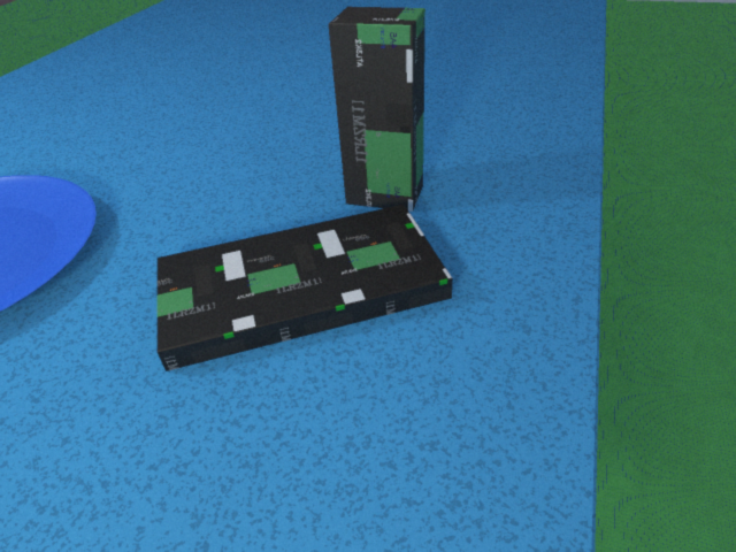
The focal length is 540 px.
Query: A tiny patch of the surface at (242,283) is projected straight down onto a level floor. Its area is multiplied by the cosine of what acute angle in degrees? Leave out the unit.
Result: 0
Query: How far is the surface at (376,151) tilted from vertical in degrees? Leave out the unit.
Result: 0
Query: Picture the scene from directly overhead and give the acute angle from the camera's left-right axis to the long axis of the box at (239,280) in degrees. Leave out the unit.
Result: 17
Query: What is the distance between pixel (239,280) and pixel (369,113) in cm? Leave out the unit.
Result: 17.4
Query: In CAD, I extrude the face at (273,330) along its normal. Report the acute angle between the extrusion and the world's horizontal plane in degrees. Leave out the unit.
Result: 0
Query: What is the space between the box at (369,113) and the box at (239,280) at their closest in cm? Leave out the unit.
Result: 1.9
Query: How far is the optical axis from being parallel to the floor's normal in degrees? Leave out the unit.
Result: 49
